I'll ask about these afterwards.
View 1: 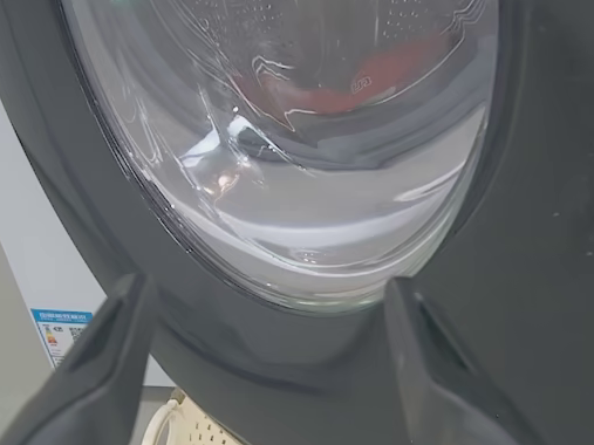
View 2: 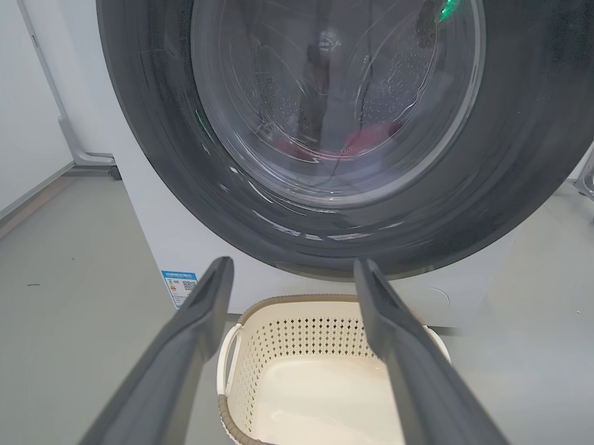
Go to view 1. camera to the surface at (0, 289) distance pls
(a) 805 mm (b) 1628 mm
a
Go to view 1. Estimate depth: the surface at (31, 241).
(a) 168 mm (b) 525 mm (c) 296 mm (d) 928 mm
b
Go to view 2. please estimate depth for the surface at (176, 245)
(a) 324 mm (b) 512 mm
b
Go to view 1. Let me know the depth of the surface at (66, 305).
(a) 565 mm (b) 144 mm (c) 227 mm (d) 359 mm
a
